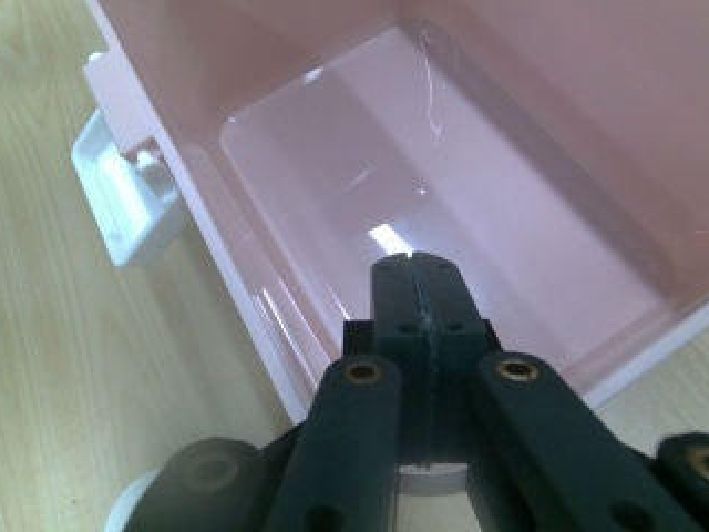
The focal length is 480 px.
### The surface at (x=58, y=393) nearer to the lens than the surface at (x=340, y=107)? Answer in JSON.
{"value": true}

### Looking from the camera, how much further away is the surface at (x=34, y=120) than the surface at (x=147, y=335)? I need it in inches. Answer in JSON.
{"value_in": 2.6}

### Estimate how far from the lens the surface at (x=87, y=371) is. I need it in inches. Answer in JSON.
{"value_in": 8.9}

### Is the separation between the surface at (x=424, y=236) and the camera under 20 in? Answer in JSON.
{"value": true}

